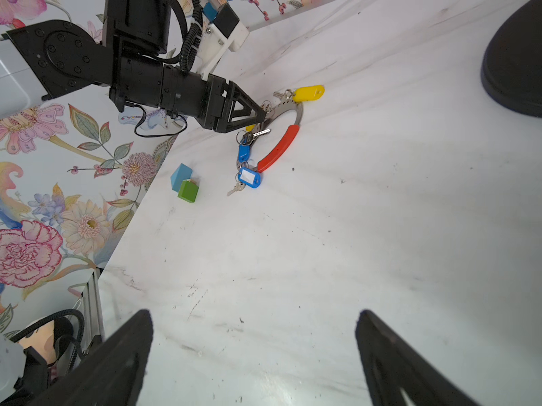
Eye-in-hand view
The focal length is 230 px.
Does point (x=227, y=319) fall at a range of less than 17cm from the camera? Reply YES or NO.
NO
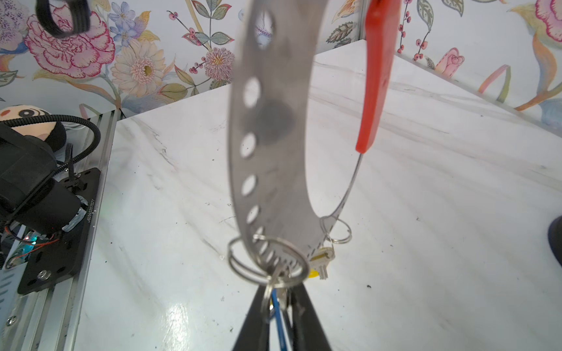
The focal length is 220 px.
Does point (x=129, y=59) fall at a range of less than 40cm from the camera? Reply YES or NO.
NO
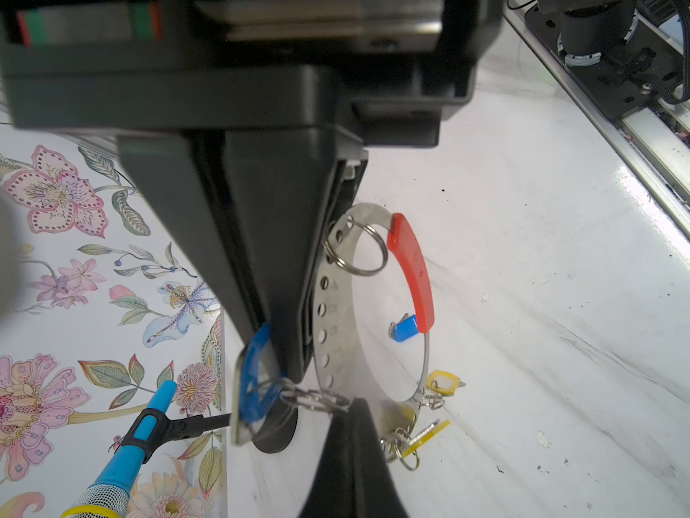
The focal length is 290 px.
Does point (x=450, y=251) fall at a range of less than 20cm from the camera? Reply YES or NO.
NO
